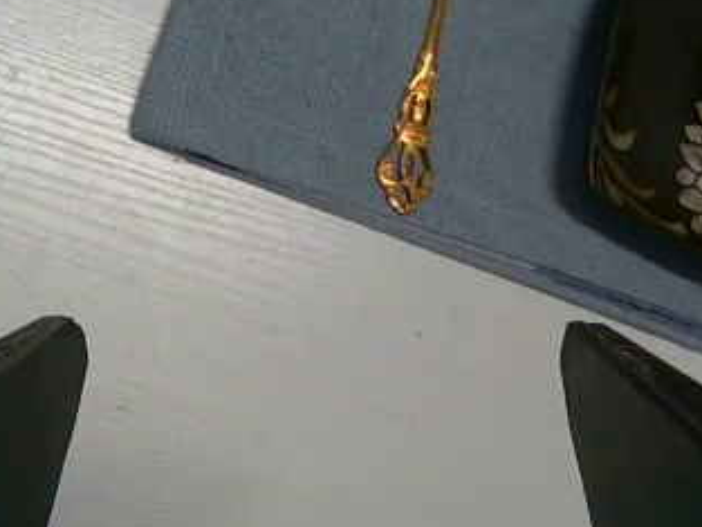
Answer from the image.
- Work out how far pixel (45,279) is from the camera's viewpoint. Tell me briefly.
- The distance from the camera to pixel (45,279) is 12.0 in.
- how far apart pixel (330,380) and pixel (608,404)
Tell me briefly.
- The vector from pixel (330,380) to pixel (608,404) has a length of 9.1 in.
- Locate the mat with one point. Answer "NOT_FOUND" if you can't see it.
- (290,54)
